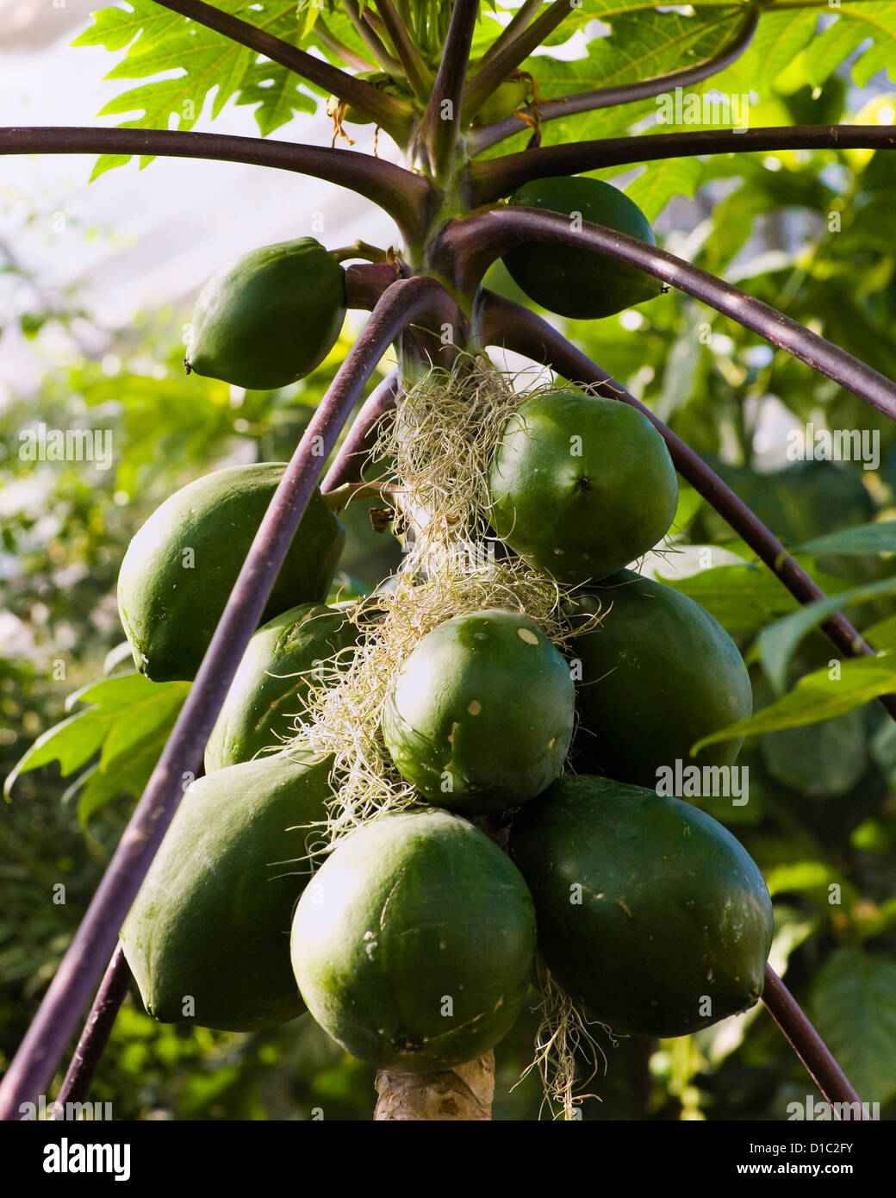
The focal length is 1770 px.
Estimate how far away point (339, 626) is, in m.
1.13
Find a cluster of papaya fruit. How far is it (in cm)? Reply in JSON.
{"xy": [450, 727], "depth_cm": 96.9}
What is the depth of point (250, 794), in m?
1.04
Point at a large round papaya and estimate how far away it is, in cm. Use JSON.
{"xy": [229, 896], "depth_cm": 101.0}
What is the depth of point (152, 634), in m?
1.14
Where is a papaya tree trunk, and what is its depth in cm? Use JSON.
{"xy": [438, 1093], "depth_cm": 99.6}
